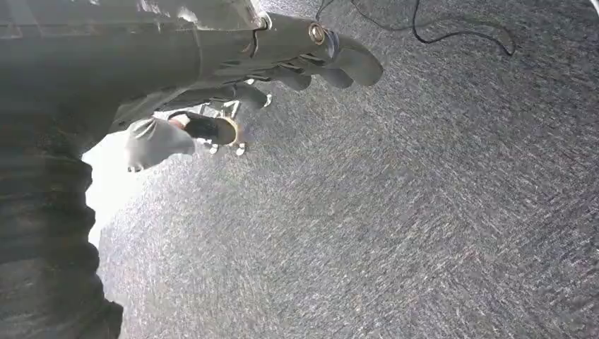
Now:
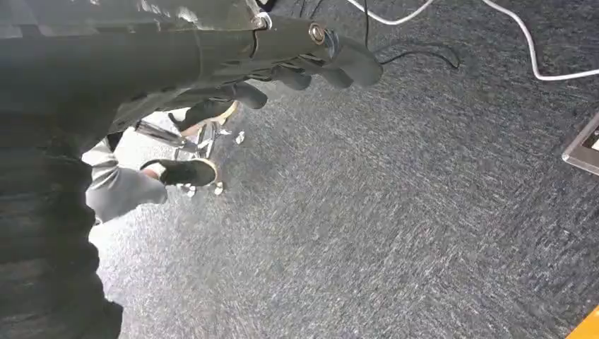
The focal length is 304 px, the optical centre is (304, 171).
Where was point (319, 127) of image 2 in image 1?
[349, 100]
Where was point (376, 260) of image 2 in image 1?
[389, 245]
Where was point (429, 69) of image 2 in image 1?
[478, 52]
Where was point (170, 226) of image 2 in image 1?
[191, 179]
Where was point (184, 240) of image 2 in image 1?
[202, 195]
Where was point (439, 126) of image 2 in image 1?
[478, 117]
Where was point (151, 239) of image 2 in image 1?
[172, 189]
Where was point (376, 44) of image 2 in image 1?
[422, 16]
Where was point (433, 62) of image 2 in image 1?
[484, 44]
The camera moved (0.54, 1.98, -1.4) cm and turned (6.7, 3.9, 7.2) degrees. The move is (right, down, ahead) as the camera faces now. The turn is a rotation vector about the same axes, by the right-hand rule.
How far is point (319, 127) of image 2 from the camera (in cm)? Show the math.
Match in image 1: (349, 100)
Lens distortion: small
Corrected for the turn = (349, 100) rotated by (-6.7, -3.9, -7.2) degrees = (321, 133)
Parallax in y = 133 - 127 = 6 px, too small to triangulate
Estimated depth ≈ 87.9 cm
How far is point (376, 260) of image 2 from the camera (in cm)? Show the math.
Match in image 1: (389, 245)
Lens distortion: small
Corrected for the turn = (389, 245) rotated by (-6.7, -3.9, -7.2) degrees = (381, 272)
Parallax in y = 272 - 260 = 12 px
Pixels from centre = 272 - 171 = 101 px
Depth = (focal length * move down - pixels from centre * move ahead) / parallax = (304 * 1.98 - 101 * (-1.4)) / 12 = (601.92 - (-141.4)) / 12 = 743.32 / 12 = 61.9 cm
